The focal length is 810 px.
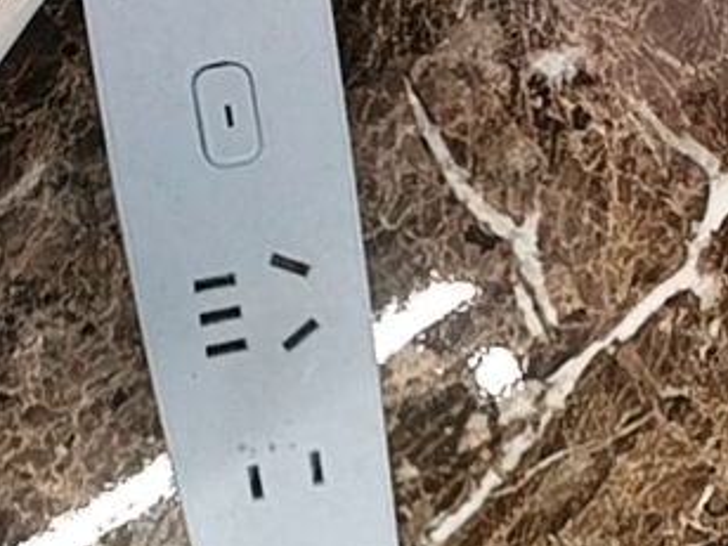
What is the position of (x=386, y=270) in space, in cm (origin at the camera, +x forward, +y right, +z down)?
(18.5, 0.5, -0.1)

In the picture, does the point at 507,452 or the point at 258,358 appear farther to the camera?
the point at 507,452

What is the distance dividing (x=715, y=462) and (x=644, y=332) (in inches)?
2.23

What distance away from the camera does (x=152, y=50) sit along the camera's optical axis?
0.13 m

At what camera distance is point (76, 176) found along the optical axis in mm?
160

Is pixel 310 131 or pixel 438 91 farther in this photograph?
pixel 438 91

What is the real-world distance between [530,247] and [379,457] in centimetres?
6.7

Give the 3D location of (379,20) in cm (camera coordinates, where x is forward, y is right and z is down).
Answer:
(17.4, 0.4, -5.6)

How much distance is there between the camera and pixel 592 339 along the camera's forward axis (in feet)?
0.68

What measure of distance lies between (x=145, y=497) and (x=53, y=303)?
0.05 metres

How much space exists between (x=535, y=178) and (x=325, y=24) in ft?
0.24

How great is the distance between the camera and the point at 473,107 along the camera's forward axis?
185 mm

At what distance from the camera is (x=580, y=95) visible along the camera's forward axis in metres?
0.19

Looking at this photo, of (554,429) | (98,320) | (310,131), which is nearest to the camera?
(310,131)

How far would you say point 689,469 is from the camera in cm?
22.9

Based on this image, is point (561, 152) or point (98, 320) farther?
point (561, 152)

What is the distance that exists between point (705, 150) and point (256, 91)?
130 mm

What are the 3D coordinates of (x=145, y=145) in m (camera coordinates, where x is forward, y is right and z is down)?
(0.137, -0.038, -0.023)

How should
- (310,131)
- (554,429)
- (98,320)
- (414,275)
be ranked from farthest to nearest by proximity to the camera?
(554,429) > (414,275) > (98,320) > (310,131)

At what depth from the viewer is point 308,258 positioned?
0.15 meters

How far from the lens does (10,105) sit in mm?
153

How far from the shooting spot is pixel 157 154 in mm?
138
